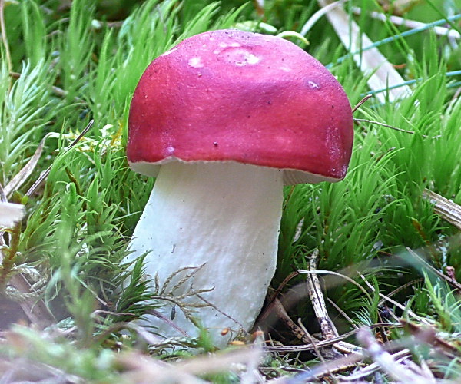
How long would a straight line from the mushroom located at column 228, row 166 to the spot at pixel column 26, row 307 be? Roughly 5.7 cm.
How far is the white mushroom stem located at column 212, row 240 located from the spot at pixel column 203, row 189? Just about 1.3 cm.
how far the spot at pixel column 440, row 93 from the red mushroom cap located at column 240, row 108 approx 9.8 cm
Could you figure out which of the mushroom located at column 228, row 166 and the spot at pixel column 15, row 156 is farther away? The spot at pixel column 15, row 156 is deeper.
